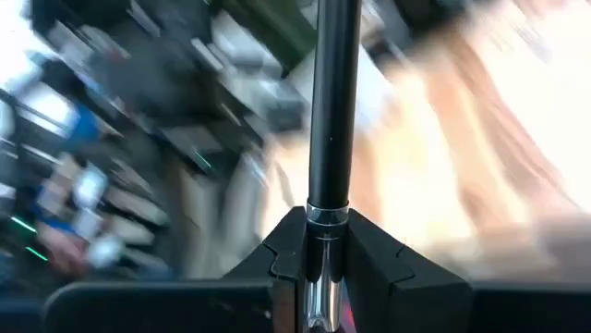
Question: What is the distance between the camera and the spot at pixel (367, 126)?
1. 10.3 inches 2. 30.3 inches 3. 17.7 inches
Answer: 3.

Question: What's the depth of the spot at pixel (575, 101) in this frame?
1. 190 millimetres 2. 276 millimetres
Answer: 2.

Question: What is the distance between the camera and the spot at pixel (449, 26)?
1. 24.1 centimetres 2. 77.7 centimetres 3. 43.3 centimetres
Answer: 3.

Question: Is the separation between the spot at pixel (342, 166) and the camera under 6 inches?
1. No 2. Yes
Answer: 2.

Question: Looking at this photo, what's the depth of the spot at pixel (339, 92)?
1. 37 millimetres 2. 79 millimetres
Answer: 2.

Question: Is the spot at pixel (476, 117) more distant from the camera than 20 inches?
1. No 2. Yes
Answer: 1.

